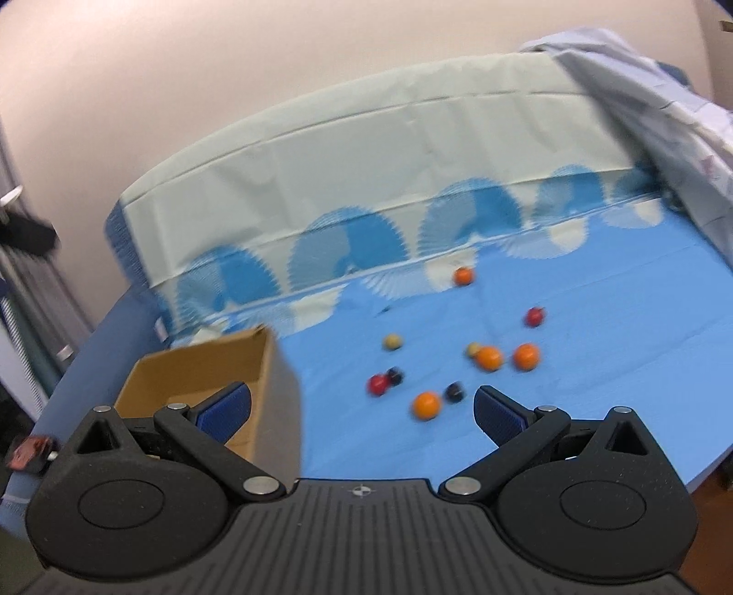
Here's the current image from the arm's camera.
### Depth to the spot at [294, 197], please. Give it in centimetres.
It's roughly 69.8 centimetres from the lens.

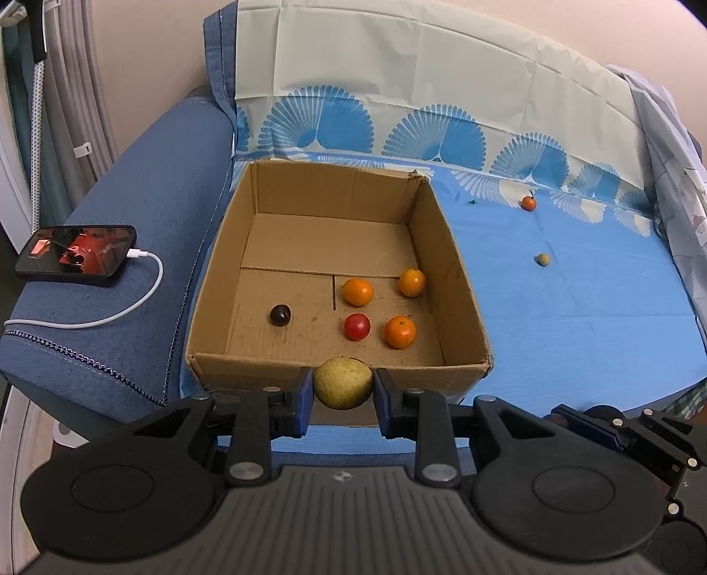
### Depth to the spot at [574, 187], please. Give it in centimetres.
It's roughly 79.0 centimetres from the lens.

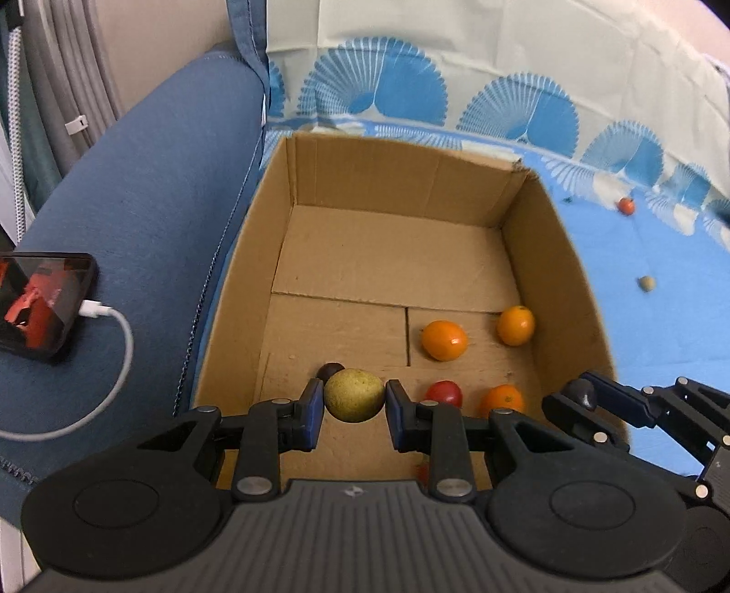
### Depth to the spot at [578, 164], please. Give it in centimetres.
It's roughly 56.0 centimetres from the lens.

